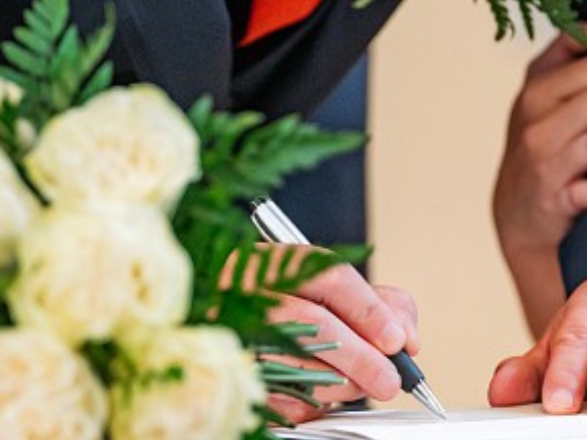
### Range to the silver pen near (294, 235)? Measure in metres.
~1.09m.

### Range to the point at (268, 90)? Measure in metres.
~1.22m.

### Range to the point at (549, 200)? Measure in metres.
~1.37m.

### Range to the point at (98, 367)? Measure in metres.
~0.74m.

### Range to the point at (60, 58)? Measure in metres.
~0.78m.

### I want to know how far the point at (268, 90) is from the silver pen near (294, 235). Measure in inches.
~6in.

